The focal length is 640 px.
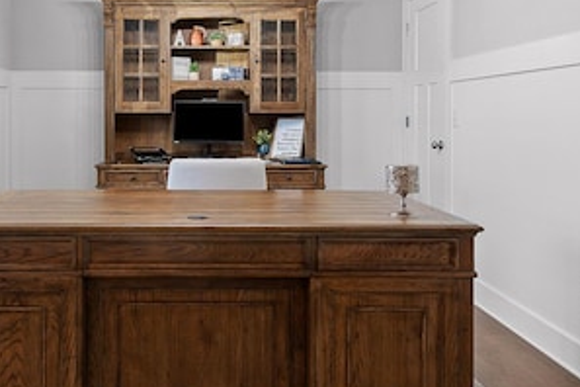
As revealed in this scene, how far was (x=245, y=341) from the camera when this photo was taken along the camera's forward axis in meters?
2.17

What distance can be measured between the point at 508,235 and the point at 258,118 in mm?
2111

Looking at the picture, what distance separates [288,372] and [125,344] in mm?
538

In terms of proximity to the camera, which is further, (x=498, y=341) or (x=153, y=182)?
(x=153, y=182)

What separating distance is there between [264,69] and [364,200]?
7.86ft

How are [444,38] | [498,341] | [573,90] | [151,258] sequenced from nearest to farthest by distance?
[151,258] < [573,90] < [498,341] < [444,38]

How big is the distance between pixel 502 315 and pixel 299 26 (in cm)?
234

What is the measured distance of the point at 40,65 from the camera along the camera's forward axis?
15.5 feet

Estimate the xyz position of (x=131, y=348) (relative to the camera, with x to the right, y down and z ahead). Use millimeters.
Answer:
(-525, 503, 2117)

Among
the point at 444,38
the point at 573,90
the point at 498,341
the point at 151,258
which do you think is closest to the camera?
the point at 151,258

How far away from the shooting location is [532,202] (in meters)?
3.34

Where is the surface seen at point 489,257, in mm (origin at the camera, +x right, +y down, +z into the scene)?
(1104, 338, 3885)

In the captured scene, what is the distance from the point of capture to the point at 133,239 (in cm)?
197

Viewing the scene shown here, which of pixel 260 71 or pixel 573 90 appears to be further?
pixel 260 71

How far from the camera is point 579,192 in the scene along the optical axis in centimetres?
294

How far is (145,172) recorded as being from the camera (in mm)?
4507

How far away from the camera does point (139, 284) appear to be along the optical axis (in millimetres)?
2088

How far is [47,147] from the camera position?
4794 mm

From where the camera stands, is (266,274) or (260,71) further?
(260,71)

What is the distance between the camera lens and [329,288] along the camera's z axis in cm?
205

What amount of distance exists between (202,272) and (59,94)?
3301 mm

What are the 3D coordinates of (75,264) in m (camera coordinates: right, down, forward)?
(-0.66, 0.22, 1.93)

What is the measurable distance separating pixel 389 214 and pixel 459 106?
2.07m
